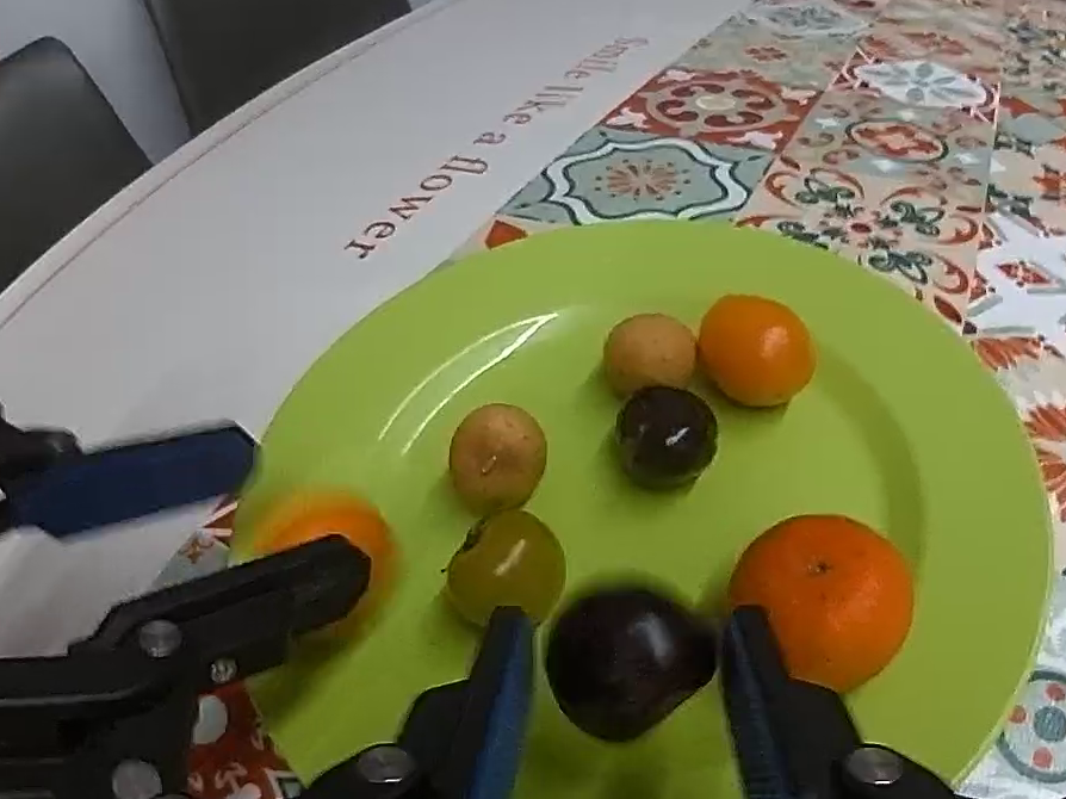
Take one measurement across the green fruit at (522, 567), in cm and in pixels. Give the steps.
Real span ≈ 2.8 cm
Edge pixels: (445, 573), (566, 564)
Span in the image = √((566 − 445)² + (573 − 564)²) = 121 px
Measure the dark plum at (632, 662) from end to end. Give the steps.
Real span ≈ 2.3 cm
Edge pixels: (576, 597), (675, 711)
Span in the image = √((675 − 576)² + (711 − 597)²) = 151 px
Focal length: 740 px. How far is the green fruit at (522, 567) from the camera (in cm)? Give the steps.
Depth = focal length × real span ÷ span in the image = 740 × 2.8 ÷ 121 = 17.1 cm
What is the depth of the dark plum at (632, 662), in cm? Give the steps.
Depth = focal length × real span ÷ span in the image = 740 × 2.3 ÷ 151 = 11.3 cm
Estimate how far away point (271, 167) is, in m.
0.379
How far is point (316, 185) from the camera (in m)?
0.354
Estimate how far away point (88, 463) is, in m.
0.125
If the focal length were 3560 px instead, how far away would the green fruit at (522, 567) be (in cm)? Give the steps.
Depth = focal length × real span ÷ span in the image = 3560 × 2.8 ÷ 121 = 82.4 cm
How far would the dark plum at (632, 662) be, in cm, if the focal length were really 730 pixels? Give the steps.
Depth = focal length × real span ÷ span in the image = 730 × 2.3 ÷ 151 = 11.1 cm
